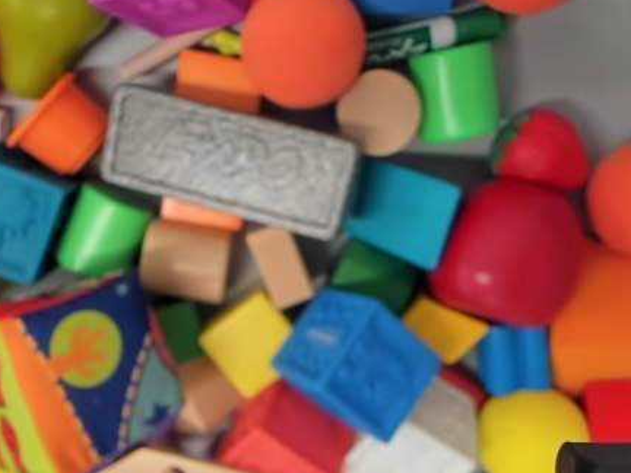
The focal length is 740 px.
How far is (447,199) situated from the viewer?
365 millimetres

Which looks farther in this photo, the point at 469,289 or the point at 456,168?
the point at 456,168

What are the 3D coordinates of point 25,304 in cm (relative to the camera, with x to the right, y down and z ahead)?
(-13.0, 3.0, 33.3)

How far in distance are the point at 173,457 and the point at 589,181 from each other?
272 mm

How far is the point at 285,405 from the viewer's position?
1.334 feet

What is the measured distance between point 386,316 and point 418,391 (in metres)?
0.044

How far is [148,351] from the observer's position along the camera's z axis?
1.143 feet

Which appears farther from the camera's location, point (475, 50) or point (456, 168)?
point (456, 168)

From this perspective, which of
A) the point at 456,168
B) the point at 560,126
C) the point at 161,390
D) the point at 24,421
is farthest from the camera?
the point at 456,168

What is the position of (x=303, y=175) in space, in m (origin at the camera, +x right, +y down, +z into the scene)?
(-0.005, -0.029, 0.357)

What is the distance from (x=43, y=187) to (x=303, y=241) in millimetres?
143

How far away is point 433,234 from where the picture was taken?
1.211 feet

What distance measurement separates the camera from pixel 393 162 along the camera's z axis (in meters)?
0.417

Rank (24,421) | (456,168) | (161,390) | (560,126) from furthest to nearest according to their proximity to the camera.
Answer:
(456,168), (560,126), (161,390), (24,421)

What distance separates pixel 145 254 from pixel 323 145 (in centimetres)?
11.9

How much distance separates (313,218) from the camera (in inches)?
14.22

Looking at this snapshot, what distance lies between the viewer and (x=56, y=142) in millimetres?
379

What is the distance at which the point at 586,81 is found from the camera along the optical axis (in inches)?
16.13

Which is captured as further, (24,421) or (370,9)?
(370,9)

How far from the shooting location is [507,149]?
388mm

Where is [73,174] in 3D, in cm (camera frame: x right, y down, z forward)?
(-13.5, -3.5, 41.8)

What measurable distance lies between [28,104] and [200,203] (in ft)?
0.399

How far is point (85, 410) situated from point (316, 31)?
198mm
